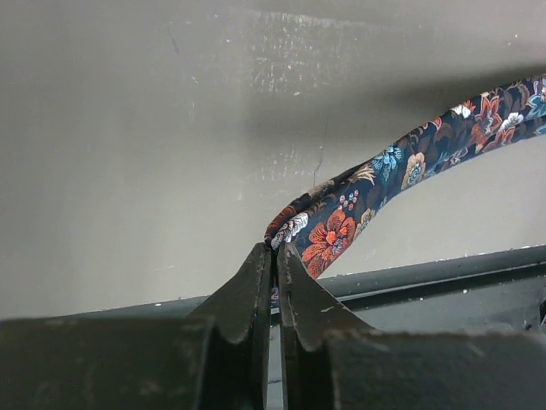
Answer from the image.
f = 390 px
**I need to know which of the surface at x=523, y=146 and the surface at x=24, y=201 is farther from the camera. Answer in a sentence.**
Checking the surface at x=523, y=146 against the surface at x=24, y=201, the farther from the camera turns out to be the surface at x=523, y=146.

**I need to know which of the surface at x=85, y=307 and the surface at x=400, y=163 is farther from the camera. Answer in a sentence.**
Checking the surface at x=85, y=307 against the surface at x=400, y=163, the farther from the camera turns out to be the surface at x=85, y=307.

**I need to know which of the surface at x=315, y=3 and the surface at x=312, y=126 is farther from the camera. Answer in a sentence.**
Checking the surface at x=315, y=3 against the surface at x=312, y=126, the farther from the camera turns out to be the surface at x=312, y=126.

**Based on this photo, what's the distance between the surface at x=523, y=146 and the surface at x=315, y=3? Answer in a sentence.**
The distance of the surface at x=523, y=146 from the surface at x=315, y=3 is about 22.1 cm.

**Distance, the surface at x=312, y=126 to the surface at x=24, y=201? Answer in a sentence.**
The surface at x=312, y=126 and the surface at x=24, y=201 are 17.0 cm apart.

**Give an estimate of the distance between the surface at x=33, y=199 and the surface at x=85, y=307. Answer in a sentence.**
The surface at x=33, y=199 and the surface at x=85, y=307 sit about 8.1 cm from each other.

**How far from the camera would you say the surface at x=33, y=199 is? Answer in a sentence.**
The surface at x=33, y=199 is at a depth of 21.0 cm.

